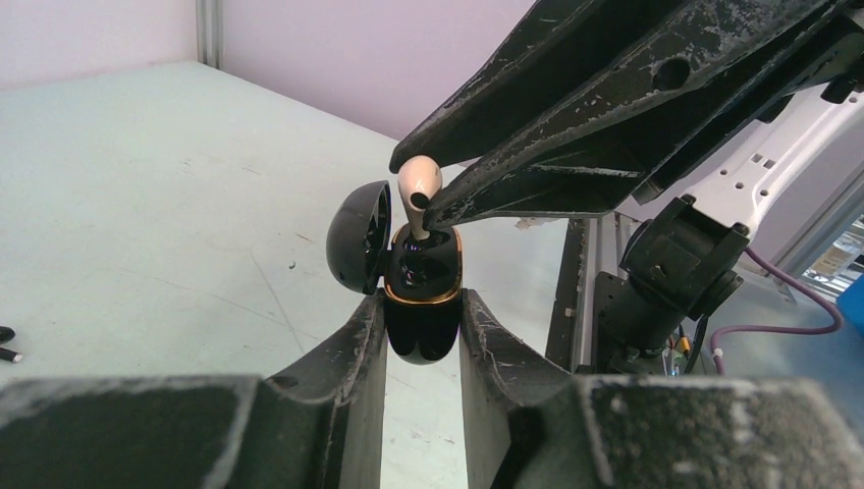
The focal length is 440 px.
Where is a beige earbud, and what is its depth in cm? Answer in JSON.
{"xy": [421, 180], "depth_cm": 13.4}
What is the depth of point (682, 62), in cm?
11.4
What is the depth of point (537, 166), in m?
0.137
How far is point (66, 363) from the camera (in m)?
0.285
